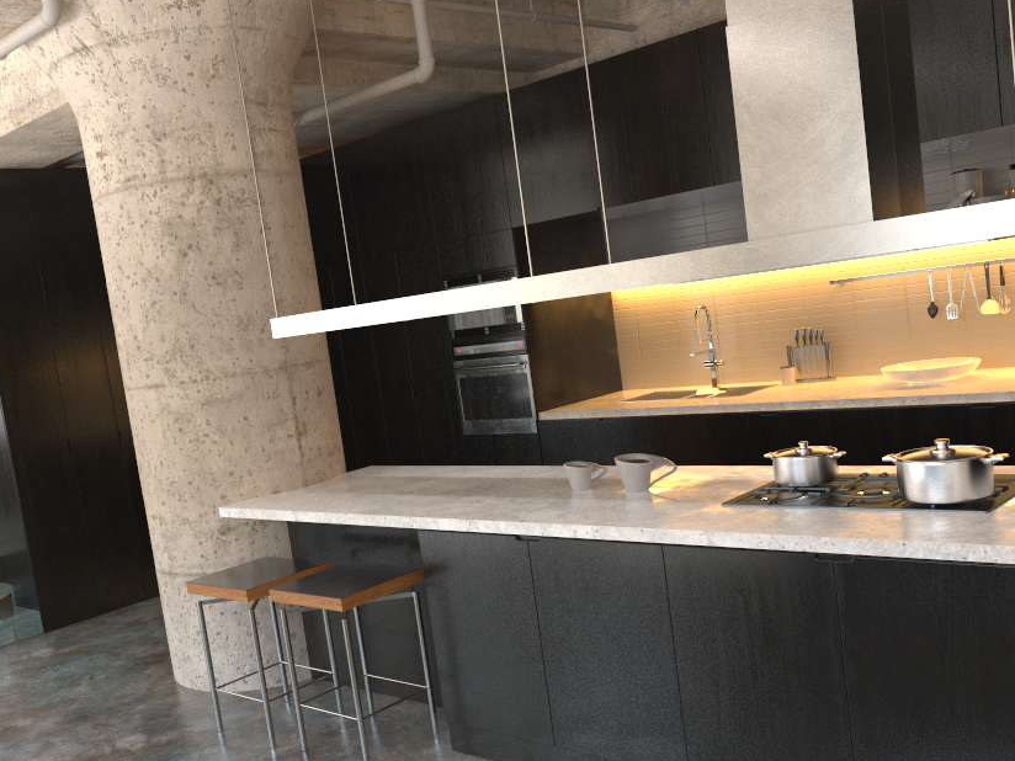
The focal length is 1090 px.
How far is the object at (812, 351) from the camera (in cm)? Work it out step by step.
Edges: (810, 327), (810, 378)
True size ≈ 31.2 cm
Apparent size = 378 - 327 = 51 px
Depth = focal length · true size / apparent size = 1090 · 31.2 / 51 = 666.8 cm
